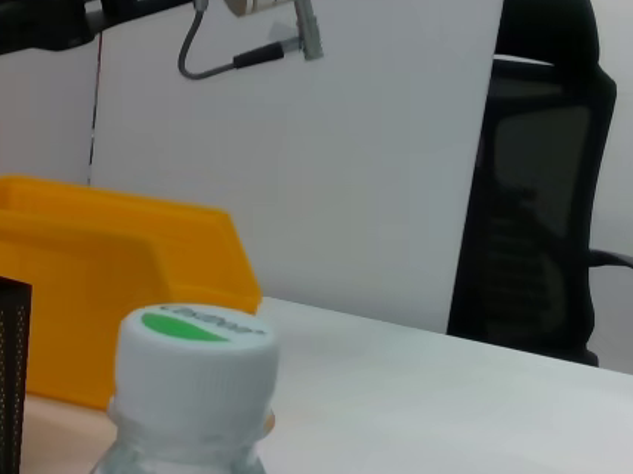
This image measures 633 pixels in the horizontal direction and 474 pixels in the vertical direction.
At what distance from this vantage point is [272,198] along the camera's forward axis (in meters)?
0.919

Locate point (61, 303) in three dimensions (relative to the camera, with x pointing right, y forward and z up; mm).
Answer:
(-158, 551, -41)

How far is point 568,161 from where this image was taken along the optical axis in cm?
186.6

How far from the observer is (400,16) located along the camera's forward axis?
0.863 meters

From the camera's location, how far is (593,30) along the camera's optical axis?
1849 millimetres

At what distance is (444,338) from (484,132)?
1134 millimetres

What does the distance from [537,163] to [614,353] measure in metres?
0.932

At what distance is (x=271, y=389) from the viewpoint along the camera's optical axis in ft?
0.590

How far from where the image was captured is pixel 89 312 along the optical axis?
548 mm

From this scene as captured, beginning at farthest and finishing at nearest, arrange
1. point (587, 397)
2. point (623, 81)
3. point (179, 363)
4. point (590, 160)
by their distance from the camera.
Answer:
point (623, 81)
point (590, 160)
point (587, 397)
point (179, 363)

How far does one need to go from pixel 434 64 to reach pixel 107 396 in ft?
1.545

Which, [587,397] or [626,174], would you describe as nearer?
[587,397]

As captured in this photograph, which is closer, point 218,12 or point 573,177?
point 218,12

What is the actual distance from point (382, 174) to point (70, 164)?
31.6 centimetres

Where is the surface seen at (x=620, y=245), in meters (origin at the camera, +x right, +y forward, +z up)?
(0.814, 2.475, -0.024)

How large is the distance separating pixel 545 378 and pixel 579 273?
115.7cm

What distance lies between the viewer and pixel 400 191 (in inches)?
35.05

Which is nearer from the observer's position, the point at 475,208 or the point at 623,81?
the point at 475,208

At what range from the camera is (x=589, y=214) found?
1.863 metres

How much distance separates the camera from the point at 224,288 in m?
0.659

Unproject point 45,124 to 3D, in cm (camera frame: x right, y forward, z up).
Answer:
(-25.7, 84.5, 10.7)

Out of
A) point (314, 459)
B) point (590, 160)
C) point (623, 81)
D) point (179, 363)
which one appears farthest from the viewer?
point (623, 81)

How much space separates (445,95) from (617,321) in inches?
73.92
